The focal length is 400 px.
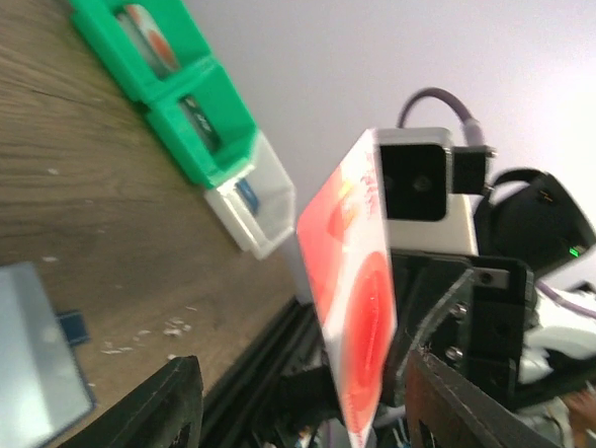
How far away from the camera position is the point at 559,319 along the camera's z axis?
0.364 meters

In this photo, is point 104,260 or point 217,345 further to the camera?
point 217,345

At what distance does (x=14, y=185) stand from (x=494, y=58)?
0.717 metres

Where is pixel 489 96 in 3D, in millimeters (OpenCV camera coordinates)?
(332, -220, 686)

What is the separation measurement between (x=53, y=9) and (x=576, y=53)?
751mm

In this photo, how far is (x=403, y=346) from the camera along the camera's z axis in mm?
139

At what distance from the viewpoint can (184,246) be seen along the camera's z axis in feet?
1.449

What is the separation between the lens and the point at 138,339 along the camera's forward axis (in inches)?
12.53

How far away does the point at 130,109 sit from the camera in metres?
0.460

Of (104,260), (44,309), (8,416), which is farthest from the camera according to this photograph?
(104,260)

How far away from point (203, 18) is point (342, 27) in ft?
0.911

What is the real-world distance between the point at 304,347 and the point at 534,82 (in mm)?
586

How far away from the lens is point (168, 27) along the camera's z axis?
560mm

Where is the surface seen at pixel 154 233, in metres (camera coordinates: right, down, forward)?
(-0.145, 0.010, 0.400)

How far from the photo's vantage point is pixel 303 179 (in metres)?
0.771

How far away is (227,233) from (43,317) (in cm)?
33.6

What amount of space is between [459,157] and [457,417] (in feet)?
0.477

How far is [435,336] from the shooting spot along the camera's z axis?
18.3cm

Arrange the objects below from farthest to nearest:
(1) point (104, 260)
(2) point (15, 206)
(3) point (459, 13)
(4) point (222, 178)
(3) point (459, 13), (4) point (222, 178), (1) point (104, 260), (2) point (15, 206)

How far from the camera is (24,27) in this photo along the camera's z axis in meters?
0.356

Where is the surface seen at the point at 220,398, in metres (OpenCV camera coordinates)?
(-0.076, 0.171, 0.382)

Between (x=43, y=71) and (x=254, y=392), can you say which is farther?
(x=254, y=392)

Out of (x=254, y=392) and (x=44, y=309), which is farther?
(x=254, y=392)
